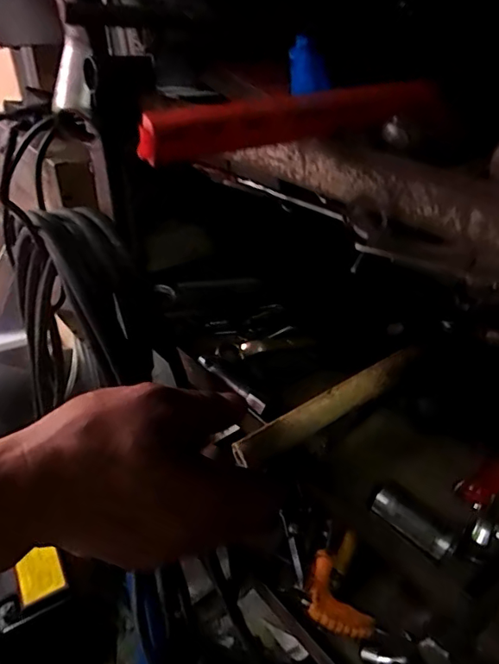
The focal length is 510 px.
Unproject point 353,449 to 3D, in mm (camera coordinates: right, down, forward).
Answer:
(73, 82, 360)

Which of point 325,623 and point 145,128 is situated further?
point 325,623

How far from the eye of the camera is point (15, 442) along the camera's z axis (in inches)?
9.44

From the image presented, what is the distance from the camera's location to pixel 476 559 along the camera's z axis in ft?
0.916

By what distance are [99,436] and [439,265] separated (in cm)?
16.9

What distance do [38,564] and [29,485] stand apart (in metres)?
0.460

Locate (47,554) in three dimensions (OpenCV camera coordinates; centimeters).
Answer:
(-24.3, 26.8, 61.7)

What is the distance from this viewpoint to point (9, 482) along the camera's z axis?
0.226 metres

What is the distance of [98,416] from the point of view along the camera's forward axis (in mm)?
250

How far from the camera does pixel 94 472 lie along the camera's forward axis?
23.8 cm

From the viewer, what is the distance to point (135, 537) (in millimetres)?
260

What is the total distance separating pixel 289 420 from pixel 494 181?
196 millimetres

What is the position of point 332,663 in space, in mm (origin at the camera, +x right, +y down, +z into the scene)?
(67, 267, 414)

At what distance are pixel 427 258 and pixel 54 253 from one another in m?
0.261

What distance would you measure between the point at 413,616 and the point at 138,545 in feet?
1.001

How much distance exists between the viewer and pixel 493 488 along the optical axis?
1.051 feet

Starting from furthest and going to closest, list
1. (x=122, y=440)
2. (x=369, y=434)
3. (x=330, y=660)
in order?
(x=330, y=660), (x=369, y=434), (x=122, y=440)

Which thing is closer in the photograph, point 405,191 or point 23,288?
point 405,191

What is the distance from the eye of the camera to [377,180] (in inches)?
8.50

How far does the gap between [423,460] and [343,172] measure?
0.212 m

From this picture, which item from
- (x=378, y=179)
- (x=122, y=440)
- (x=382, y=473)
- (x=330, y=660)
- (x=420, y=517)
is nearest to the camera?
(x=378, y=179)

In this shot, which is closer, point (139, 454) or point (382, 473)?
point (139, 454)

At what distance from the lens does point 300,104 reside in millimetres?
215
